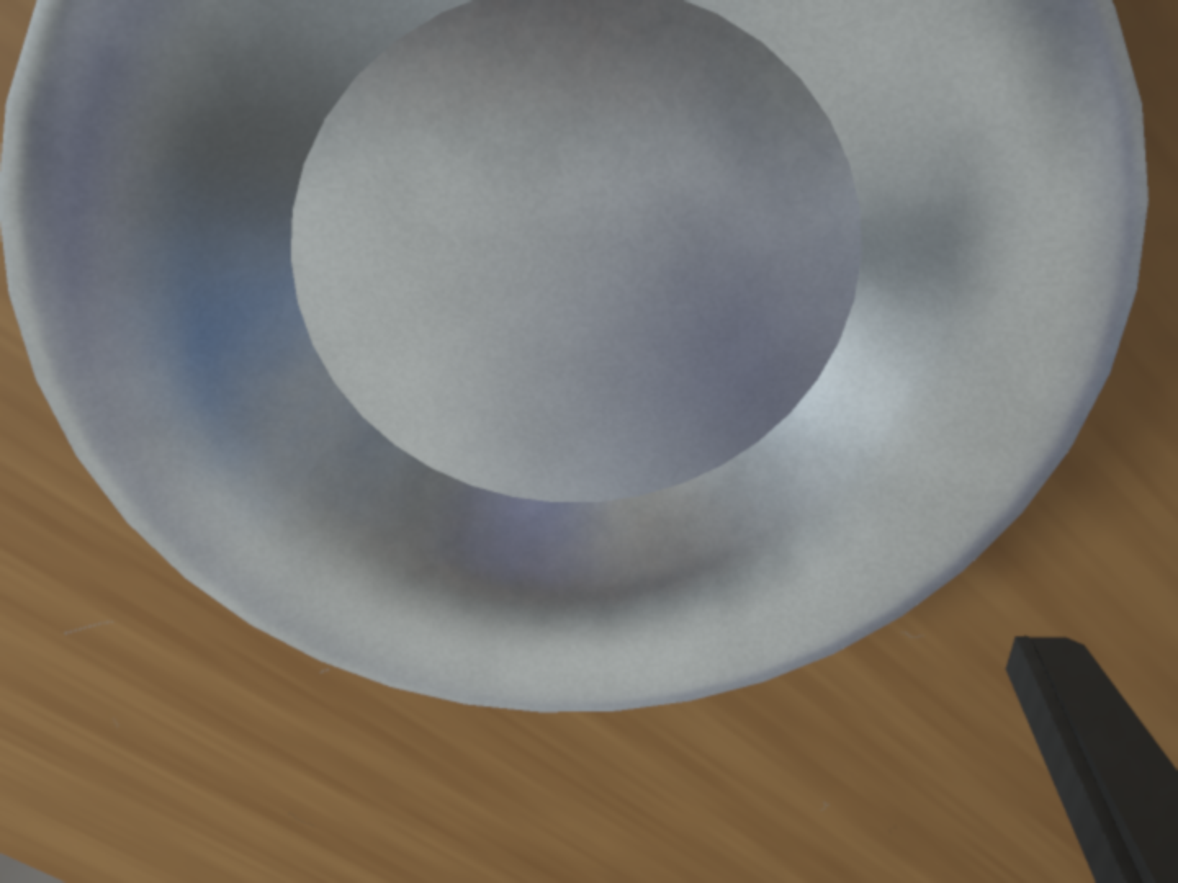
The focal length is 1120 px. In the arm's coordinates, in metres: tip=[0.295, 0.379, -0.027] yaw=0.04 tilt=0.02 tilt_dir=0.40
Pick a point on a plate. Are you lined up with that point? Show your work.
Plate: at (571, 313)
Going straight down, the gripper lands at: (504, 326)
Gap right in the image ≈ 0.010 m
Gap up in the image ≈ 0.003 m
Image right, in the arm's axes = (cos(yaw), sin(yaw)) = (cos(0.04), sin(0.04)) = (0.999, 0.040)
Image up, in the arm's axes = (-sin(yaw), cos(yaw)) = (-0.040, 0.999)
Move = gap right · image right + gap up · image up = 0.010 · (0.999, 0.040) + 0.003 · (-0.040, 0.999) = (0.010, 0.003) m
Target = tip + move = (0.295, 0.379) + (0.010, 0.003) = (0.305, 0.382) m
Distance to move = √(0.010² + 0.003²) = 0.010 m
Lined up (within 0.02 m)? 0.010 < 0.02, so yes
